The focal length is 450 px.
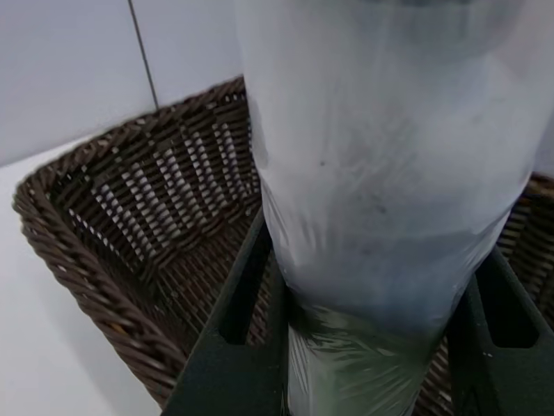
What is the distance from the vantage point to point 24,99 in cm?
48.1

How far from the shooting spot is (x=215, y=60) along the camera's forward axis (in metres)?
0.465

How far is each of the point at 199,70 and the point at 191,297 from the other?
26.4cm

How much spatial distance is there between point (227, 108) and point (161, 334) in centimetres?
21.4

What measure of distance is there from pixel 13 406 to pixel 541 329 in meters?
0.298

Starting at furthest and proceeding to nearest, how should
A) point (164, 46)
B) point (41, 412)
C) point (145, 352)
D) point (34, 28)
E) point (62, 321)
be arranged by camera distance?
1. point (164, 46)
2. point (34, 28)
3. point (62, 321)
4. point (41, 412)
5. point (145, 352)

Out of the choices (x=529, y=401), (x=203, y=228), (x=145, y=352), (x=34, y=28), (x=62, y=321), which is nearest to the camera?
(x=529, y=401)

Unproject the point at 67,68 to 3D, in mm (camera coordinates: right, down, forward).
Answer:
(-214, -143, 493)

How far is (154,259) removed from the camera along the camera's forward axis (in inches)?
13.68

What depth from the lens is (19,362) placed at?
0.992 ft

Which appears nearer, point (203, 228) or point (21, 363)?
point (21, 363)

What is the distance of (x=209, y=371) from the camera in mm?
80

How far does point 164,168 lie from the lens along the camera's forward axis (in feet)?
1.145

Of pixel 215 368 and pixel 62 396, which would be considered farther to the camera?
pixel 62 396

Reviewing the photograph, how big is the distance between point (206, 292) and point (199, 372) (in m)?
0.260

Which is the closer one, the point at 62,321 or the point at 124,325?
the point at 124,325

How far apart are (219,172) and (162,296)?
0.359ft

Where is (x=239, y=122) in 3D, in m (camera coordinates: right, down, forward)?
(-0.030, -0.069, 0.379)

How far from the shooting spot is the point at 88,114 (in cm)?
53.2

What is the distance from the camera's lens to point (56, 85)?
0.496 m

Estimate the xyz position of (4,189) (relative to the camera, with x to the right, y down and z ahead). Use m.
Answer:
(-0.270, -0.018, 0.480)

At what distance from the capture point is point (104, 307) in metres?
0.218

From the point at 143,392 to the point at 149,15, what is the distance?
15.41 inches
